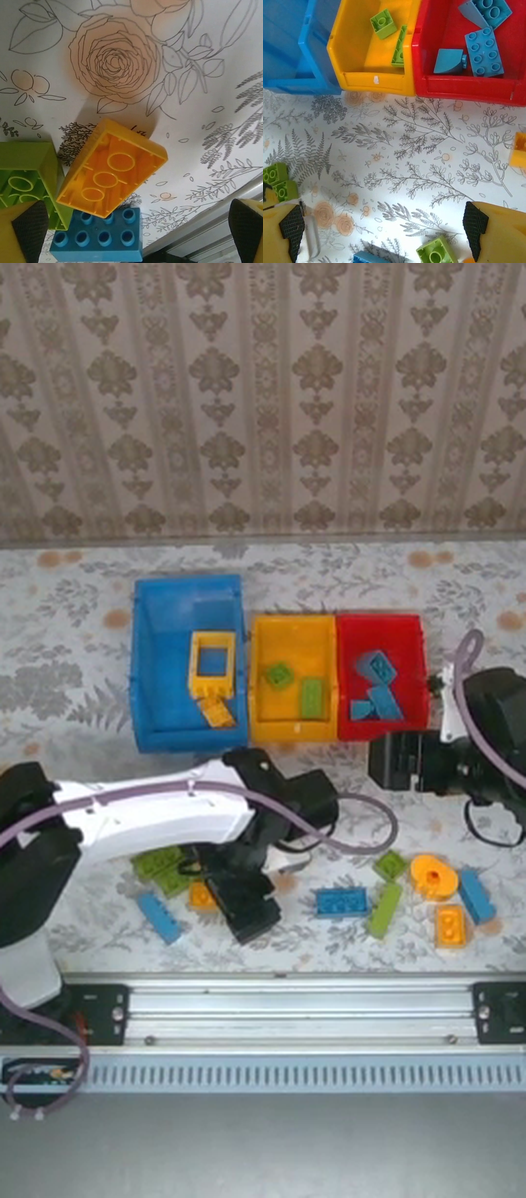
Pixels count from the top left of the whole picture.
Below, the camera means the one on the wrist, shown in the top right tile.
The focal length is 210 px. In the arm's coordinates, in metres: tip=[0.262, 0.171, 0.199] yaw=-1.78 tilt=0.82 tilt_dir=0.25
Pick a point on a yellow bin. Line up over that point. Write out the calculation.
Yellow bin: at (373, 81)
Going straight down, the gripper lands at: (450, 198)
Gap right in the image ≈ -0.079 m
Gap up in the image ≈ 0.154 m
Image right, in the arm's axes = (cos(yaw), sin(yaw)) = (cos(-1.78), sin(-1.78)) = (-0.208, -0.978)
Image up, in the arm's axes = (-sin(yaw), cos(yaw)) = (0.978, -0.208)
Move = gap right × image right + gap up × image up = -0.079 × (-0.208, -0.978) + 0.154 × (0.978, -0.208) = (0.167, 0.045) m
New position = tip + move = (0.262, 0.171) + (0.167, 0.045) = (0.429, 0.216) m
Length of the move = √(0.167² + 0.045²) = 0.173 m
Lined up already (within 0.02 m)? 0.173 ≥ 0.02, so no
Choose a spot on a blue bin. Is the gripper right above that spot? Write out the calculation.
Blue bin: at (286, 49)
Going straight down, the gripper lands at: (450, 198)
Gap right in the image ≈ -0.257 m
Gap up in the image ≈ 0.264 m
Image right, in the arm's axes = (cos(yaw), sin(yaw)) = (cos(-1.78), sin(-1.78)) = (-0.208, -0.978)
Image up, in the arm's axes = (-sin(yaw), cos(yaw)) = (0.978, -0.208)
Move = gap right × image right + gap up × image up = -0.257 × (-0.208, -0.978) + 0.264 × (0.978, -0.208) = (0.312, 0.196) m
New position = tip + move = (0.262, 0.171) + (0.312, 0.196) = (0.574, 0.367) m
Length of the move = √(0.312² + 0.196²) = 0.368 m
Lined up (within 0.02 m)? 0.368 ≥ 0.02, so no
